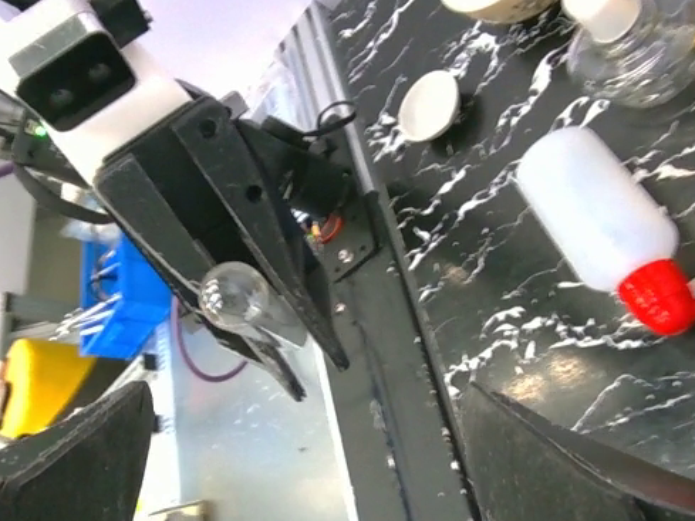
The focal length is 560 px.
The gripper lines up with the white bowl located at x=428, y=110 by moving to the right.
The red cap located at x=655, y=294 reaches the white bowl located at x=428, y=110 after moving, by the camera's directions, 87 millimetres left, 179 millimetres up and 200 millimetres forward.
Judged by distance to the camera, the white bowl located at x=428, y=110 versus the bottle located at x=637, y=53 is farther.
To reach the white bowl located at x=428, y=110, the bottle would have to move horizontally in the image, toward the left.
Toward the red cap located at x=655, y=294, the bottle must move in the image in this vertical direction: down.
